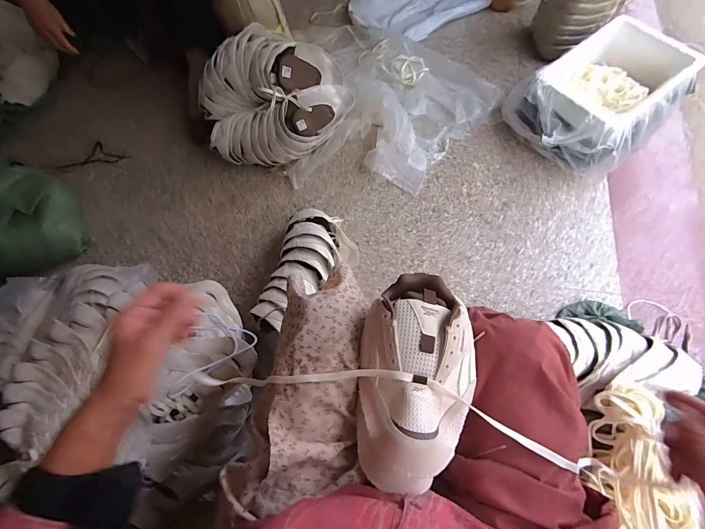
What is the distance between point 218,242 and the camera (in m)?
0.943

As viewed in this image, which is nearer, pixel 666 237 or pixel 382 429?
pixel 382 429

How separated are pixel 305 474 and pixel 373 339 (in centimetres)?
16.7

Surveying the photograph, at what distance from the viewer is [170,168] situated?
41.38 inches

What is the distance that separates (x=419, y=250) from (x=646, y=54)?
0.826 m

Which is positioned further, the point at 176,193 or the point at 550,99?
the point at 176,193

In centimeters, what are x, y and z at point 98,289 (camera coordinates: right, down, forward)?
(-58.4, 5.8, 75.1)

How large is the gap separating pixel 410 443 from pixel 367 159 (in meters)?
0.824

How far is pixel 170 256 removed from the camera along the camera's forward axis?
36.69 inches

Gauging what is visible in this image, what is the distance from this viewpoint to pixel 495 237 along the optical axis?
88.1 cm

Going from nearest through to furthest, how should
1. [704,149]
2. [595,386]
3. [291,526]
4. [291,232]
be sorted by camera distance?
[291,526] < [595,386] < [291,232] < [704,149]

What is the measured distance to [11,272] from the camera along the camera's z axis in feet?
2.682

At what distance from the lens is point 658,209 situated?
877mm

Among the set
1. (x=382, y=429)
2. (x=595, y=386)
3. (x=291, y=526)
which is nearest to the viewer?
(x=291, y=526)

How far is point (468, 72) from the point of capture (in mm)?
1080

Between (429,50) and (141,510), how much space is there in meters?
1.431

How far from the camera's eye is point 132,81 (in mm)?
1034

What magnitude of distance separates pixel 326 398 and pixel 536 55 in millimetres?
1314

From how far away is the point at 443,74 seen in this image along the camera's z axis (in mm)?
1065

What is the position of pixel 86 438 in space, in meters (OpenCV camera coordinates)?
(-0.223, 0.146, 0.275)

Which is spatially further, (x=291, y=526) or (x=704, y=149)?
(x=704, y=149)

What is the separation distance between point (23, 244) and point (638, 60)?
1.714 m

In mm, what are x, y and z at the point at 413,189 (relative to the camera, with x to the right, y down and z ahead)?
(179, -219, 952)
